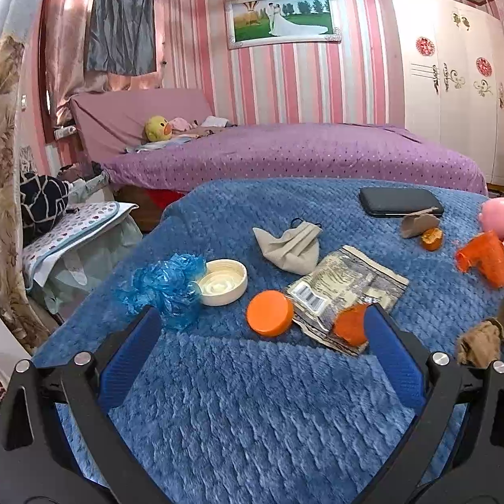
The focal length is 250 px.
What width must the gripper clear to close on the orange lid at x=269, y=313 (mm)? 40 millimeters
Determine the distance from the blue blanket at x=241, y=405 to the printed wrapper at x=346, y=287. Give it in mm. 144 millimeters
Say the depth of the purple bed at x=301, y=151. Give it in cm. 101.9 centimeters
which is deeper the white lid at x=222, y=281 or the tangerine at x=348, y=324 The white lid
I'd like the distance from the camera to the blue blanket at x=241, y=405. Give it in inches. 5.7 inches
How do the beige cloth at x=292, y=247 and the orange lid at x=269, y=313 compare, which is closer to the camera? The orange lid
